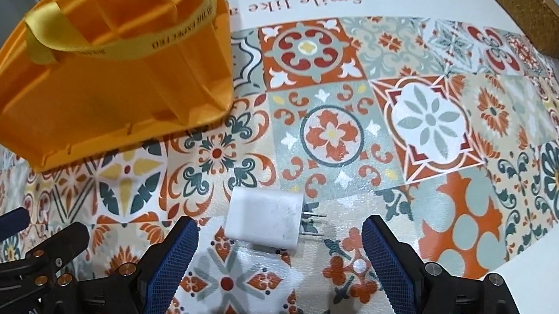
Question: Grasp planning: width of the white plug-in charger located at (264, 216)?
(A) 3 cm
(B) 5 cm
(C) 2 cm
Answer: (B)

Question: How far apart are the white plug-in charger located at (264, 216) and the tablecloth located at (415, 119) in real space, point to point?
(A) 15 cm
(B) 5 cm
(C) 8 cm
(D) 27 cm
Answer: (A)

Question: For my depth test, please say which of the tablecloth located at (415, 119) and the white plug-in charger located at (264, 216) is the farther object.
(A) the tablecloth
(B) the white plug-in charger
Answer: (A)

